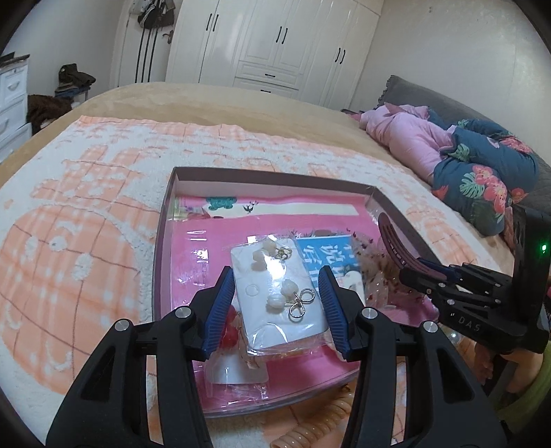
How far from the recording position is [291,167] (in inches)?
14.26

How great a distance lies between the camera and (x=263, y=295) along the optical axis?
0.105 metres

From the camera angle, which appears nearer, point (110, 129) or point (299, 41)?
point (110, 129)

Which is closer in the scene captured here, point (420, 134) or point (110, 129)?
point (110, 129)

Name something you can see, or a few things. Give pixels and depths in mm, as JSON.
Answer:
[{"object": "earring card", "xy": [276, 298], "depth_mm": 104}]

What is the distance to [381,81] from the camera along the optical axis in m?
1.911

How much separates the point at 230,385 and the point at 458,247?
0.490 m

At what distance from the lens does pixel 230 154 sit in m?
0.344

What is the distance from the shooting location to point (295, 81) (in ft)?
7.096

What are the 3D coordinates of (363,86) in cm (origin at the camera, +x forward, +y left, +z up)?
(221.5, -115.5, 179.9)

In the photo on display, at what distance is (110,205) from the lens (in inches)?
7.32

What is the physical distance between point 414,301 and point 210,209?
23.9cm

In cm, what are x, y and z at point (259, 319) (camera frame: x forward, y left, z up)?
(9.9, 0.8, -4.7)

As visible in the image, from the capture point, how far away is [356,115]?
1.518 m

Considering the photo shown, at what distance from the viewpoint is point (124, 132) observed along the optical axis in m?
0.329

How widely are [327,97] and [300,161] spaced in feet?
8.467

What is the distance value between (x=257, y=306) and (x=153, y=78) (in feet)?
10.443

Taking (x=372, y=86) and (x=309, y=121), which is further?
(x=372, y=86)
